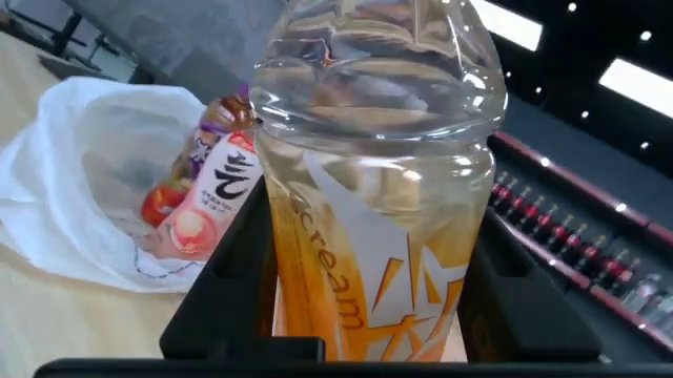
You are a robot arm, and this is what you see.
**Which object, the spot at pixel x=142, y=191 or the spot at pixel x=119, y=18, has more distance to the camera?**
The spot at pixel x=119, y=18 is the more distant one.

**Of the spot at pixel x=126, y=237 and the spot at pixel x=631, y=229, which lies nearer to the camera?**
It's the spot at pixel x=126, y=237.

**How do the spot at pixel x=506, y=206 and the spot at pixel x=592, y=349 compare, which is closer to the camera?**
The nearer one is the spot at pixel x=592, y=349.

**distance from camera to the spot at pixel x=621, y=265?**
I'd estimate 173.9 cm.

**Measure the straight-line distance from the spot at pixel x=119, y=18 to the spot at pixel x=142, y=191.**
The distance is about 46.5 cm.

